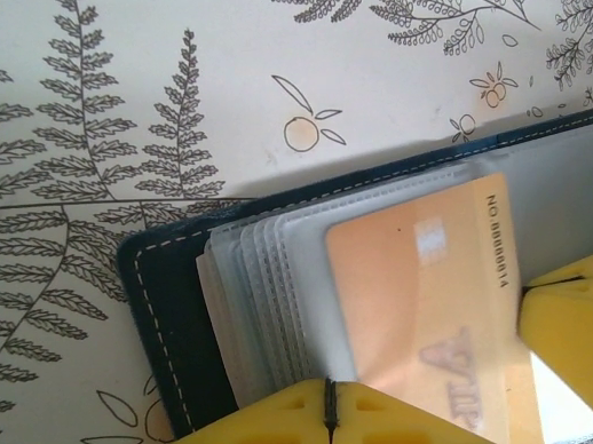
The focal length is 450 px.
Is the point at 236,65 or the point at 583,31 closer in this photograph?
the point at 236,65

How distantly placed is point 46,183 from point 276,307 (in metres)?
0.048

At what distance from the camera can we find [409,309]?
3.97 inches

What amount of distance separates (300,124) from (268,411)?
6.1cm

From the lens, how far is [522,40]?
13.2 cm

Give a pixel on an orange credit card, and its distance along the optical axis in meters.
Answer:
[432, 298], 0.103 meters

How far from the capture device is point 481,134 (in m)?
0.126

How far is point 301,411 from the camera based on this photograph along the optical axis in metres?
0.076

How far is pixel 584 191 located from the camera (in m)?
0.129

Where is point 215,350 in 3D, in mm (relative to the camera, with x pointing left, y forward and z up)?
(16, 91, -26)

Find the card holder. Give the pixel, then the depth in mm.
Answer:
[163, 309], 87 mm

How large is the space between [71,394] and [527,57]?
0.148 meters

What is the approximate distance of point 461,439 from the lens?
63 millimetres

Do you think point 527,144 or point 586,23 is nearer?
point 527,144

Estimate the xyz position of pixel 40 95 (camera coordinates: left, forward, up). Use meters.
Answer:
(0.044, 0.080, 0.022)

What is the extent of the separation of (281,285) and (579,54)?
0.430 feet

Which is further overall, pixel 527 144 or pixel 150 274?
pixel 527 144

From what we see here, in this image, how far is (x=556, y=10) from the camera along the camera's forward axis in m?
0.139

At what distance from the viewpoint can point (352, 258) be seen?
0.310 feet
